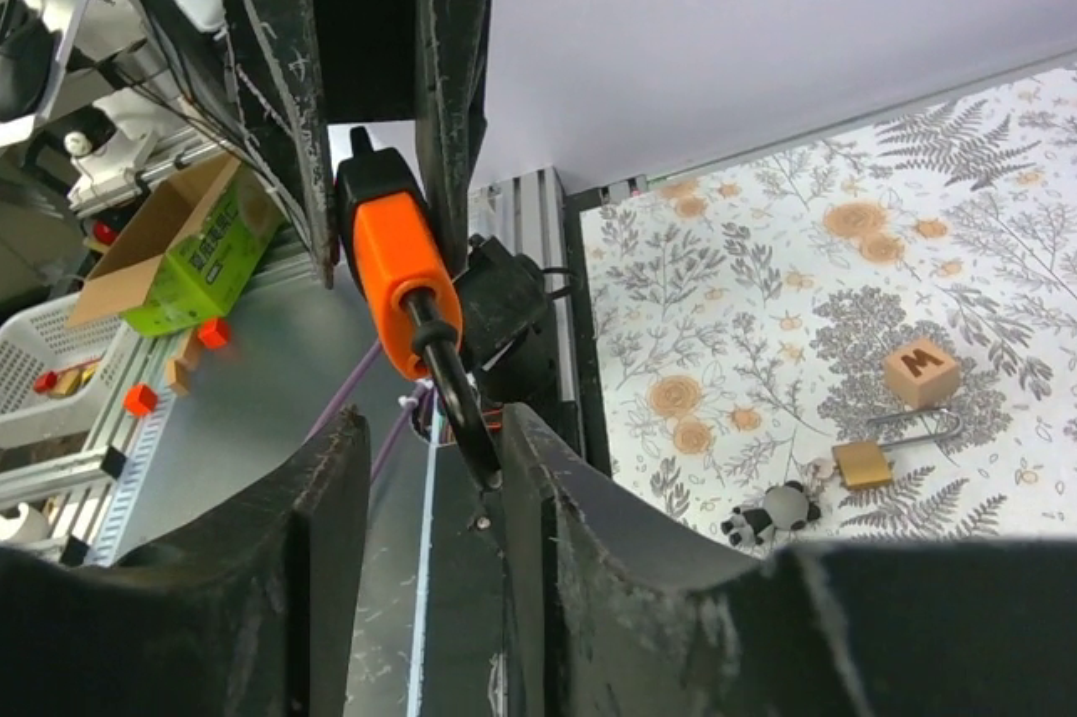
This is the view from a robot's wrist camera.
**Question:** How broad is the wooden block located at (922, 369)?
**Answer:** 4.5 centimetres

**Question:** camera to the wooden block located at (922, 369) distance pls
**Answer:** 45.7 centimetres

